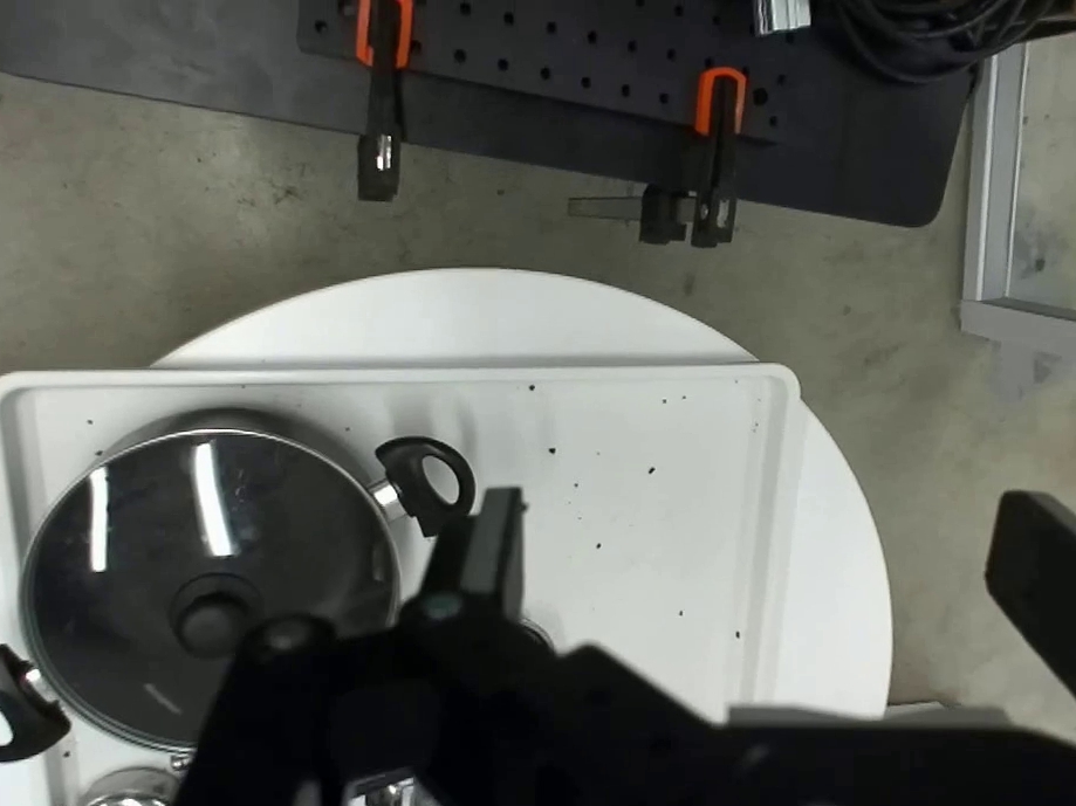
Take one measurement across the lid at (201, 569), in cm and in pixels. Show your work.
True size ≈ 24.9 cm
Endpoints: (41, 668), (351, 478)
Size in pixels = √((351 − 41)² + (668 − 478)²) = 364 px
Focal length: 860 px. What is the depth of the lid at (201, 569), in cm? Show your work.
Distance from the camera = focal length × true size / size in pixels = 860 × 24.9 / 364 = 58.8 cm
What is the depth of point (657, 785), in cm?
8.0
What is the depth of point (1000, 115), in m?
1.632
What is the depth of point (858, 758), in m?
0.092
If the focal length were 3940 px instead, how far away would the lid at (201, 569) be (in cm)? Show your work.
Distance from the camera = focal length × true size / size in pixels = 3940 × 24.9 / 364 = 269.5 cm
